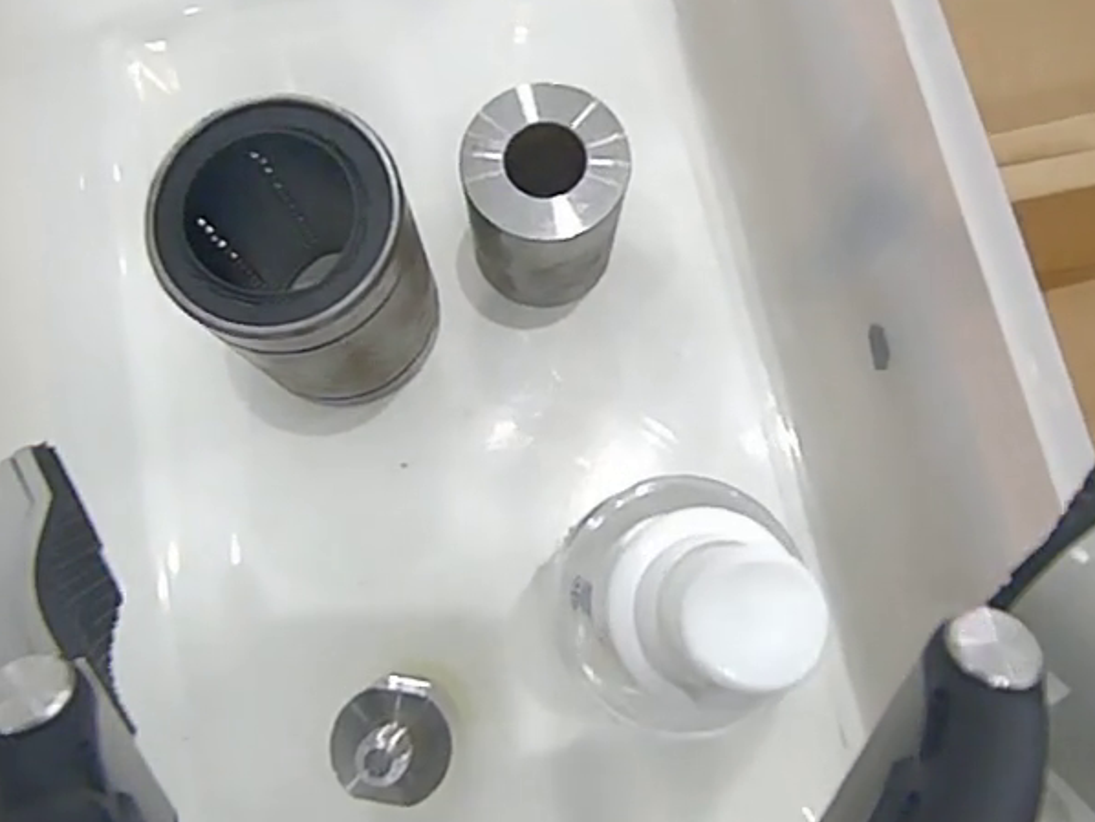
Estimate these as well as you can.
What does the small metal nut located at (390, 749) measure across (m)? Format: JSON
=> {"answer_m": 0.024}
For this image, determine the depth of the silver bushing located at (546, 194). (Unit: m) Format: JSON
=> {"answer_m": 0.206}
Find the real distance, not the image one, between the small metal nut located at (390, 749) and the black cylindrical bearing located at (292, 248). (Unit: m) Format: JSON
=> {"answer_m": 0.123}
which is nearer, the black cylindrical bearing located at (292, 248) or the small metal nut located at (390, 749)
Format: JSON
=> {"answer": "small metal nut"}
